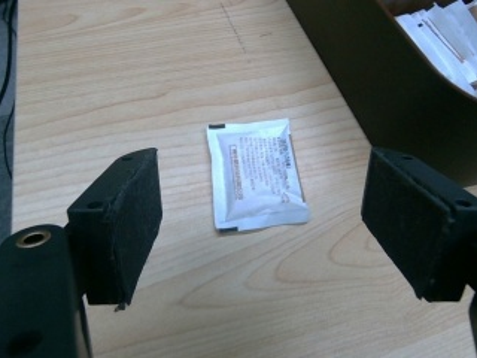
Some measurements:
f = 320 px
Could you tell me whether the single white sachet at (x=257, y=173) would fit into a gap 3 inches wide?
yes
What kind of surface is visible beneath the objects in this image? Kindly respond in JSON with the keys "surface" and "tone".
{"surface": "wood-grain tabletop", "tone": "light"}
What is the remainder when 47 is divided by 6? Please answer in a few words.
The remainder is five.
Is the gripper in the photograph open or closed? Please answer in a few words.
The gripper is open.
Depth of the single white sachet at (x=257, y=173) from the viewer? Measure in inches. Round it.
7
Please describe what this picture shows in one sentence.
A small white packet with printed text lies between the two dark jaws of a gripper on a light wood-grain surface, with a dark container holding more white packets at the upper right.
